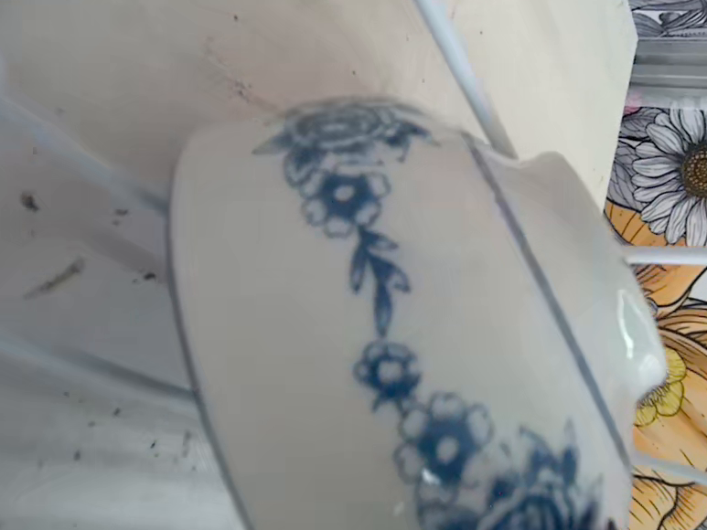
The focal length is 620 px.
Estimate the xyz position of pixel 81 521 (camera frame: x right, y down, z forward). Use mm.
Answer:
(-52, 47, 138)

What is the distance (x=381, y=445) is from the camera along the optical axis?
0.071 meters

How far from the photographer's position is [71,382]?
0.131 metres

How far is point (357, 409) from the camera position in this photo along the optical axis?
0.071 m

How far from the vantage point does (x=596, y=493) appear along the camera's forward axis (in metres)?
0.079

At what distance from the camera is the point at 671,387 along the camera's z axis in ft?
1.423

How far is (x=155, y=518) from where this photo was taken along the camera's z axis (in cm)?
15.3

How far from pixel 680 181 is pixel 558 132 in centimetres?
20.8

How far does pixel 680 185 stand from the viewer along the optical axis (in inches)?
18.06

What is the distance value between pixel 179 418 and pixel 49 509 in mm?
29

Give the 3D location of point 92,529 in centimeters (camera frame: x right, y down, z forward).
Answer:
(-5.1, 5.0, 14.1)

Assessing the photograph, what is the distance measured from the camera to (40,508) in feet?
0.430

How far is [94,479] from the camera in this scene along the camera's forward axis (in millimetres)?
139

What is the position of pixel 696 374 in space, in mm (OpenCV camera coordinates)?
(259, 78, 426)
